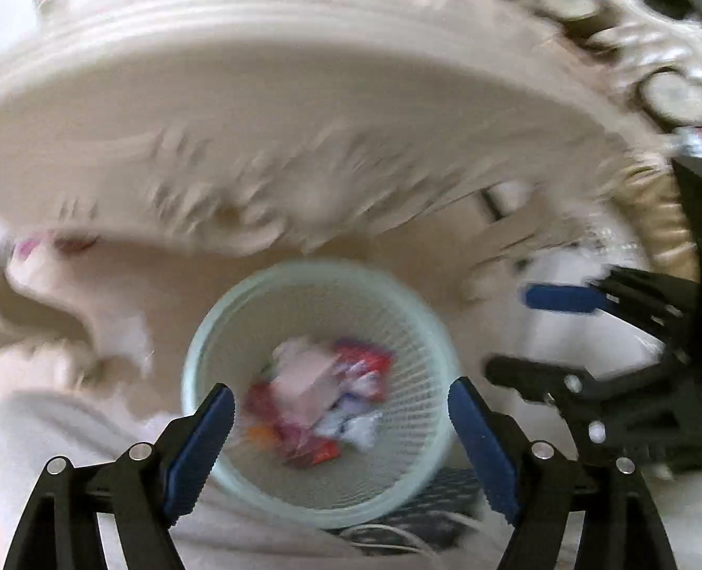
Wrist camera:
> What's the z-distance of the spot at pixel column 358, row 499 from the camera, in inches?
9.5 in from the camera.
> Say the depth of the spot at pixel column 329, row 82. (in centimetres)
12.7 cm from the camera.
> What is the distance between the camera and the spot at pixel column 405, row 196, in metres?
Maybe 0.263 m.
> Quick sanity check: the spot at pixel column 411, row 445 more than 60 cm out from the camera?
No.
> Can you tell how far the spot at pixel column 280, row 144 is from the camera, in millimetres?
172 mm.
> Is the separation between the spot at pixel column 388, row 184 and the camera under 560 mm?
Yes.
